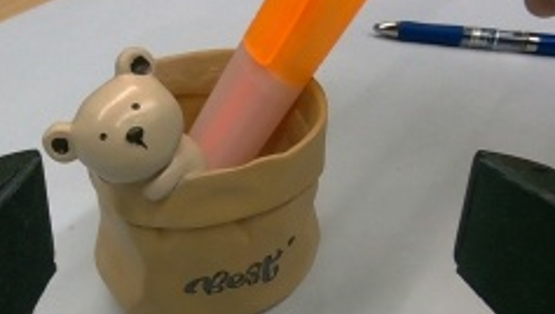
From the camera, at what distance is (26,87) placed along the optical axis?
0.31 m

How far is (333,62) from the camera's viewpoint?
0.33 m

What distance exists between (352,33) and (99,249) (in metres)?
0.24

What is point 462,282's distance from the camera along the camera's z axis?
0.679ft

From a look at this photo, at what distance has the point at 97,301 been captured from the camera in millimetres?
194

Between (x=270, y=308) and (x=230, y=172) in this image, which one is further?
(x=270, y=308)

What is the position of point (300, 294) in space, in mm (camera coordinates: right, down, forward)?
(9, 55, 200)

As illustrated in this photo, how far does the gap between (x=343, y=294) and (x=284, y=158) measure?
0.08 meters

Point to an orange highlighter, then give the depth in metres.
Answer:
(268, 55), 0.160 metres

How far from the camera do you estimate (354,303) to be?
0.651 ft

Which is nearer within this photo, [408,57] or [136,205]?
[136,205]

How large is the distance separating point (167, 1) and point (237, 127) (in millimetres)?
266

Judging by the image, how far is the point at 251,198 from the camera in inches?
5.76

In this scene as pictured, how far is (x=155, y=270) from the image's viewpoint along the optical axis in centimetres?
15.5

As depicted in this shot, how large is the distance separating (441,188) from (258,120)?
11.8 centimetres

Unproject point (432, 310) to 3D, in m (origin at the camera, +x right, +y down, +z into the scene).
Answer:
(0.058, 0.059, 0.197)

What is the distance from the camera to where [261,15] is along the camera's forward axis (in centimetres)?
16.1

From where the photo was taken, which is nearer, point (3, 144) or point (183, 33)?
point (3, 144)
